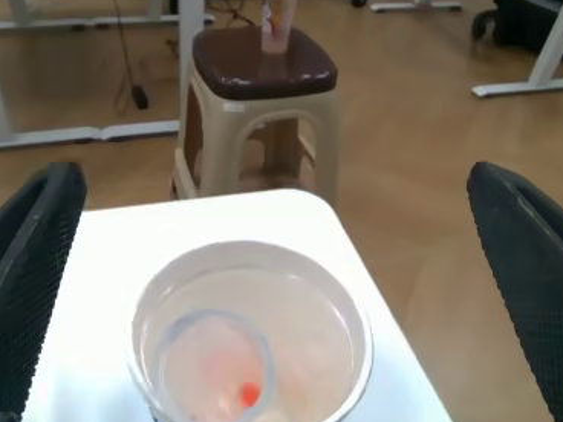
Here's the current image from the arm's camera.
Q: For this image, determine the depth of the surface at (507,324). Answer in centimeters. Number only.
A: 118.6
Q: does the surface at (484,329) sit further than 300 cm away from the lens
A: No
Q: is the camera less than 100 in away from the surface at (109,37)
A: Yes
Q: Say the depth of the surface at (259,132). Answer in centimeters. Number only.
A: 145.1
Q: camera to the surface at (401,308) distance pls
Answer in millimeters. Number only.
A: 1180
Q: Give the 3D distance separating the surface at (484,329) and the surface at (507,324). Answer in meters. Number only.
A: 0.060
